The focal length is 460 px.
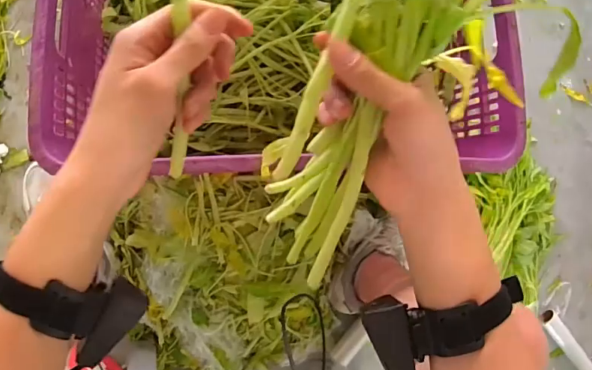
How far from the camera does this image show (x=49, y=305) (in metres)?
0.25

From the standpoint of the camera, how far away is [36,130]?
1.491 ft

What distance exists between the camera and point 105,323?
0.957 ft

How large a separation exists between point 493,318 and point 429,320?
0.05 metres

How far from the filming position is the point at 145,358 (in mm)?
751

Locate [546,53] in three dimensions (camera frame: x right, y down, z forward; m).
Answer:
(0.627, -0.332, 0.996)

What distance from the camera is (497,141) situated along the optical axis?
23.67 inches

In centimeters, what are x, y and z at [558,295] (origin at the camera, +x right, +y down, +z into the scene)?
(66.6, 26.8, 100.1)

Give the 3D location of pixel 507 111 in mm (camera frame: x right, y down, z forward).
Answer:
(292, -102, 582)

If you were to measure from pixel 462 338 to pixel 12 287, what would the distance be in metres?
0.30

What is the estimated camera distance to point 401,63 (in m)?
0.30

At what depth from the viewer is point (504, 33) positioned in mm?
566

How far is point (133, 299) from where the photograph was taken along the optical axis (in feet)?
0.99

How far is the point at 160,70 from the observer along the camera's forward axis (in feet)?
0.83

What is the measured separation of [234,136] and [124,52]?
525mm
